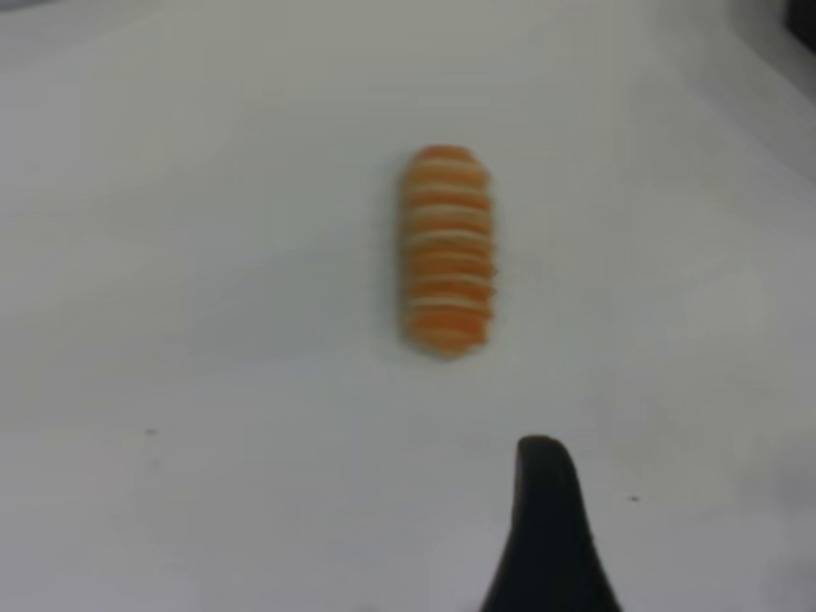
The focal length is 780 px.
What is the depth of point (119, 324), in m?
0.514
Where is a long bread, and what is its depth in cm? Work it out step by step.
Pixel: (448, 246)
Opposite edges: (399, 252), (492, 250)
Size in the image = sqrt((492 - 399)**2 + (252 - 250)**2) = 93 px
Physical size ~ 6.1 cm
Distance = focal length * physical size / size in the image = 780 * 6.1 / 93 = 51.2 cm
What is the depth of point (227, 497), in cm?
47.3
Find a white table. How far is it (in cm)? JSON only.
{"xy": [191, 383], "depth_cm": 50.0}
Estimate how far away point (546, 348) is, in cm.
51.0
